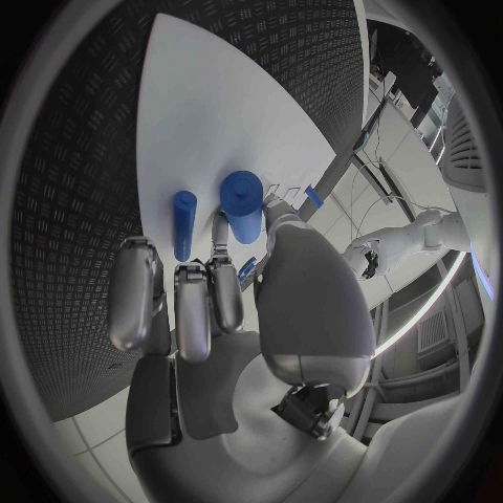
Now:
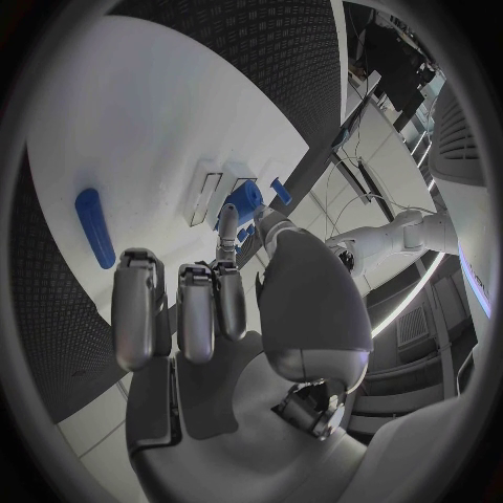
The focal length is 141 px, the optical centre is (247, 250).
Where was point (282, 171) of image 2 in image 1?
[314, 177]
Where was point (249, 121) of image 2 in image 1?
[298, 140]
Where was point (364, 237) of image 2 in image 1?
[387, 237]
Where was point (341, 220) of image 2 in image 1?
[365, 223]
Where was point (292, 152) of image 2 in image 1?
[323, 161]
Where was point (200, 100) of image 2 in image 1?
[272, 126]
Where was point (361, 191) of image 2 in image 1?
[382, 192]
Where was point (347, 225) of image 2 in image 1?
[370, 227]
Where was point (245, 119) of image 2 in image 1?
[296, 139]
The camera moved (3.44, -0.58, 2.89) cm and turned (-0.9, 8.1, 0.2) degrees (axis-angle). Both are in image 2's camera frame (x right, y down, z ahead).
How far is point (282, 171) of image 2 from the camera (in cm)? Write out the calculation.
Match in image 1: (314, 177)
Lens distortion: too large to triangulate
Depth by eye ≈ 24.8 cm
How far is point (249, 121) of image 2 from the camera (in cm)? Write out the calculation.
Match in image 1: (298, 140)
Lens distortion: too large to triangulate
Depth by eye ≈ 10.5 cm
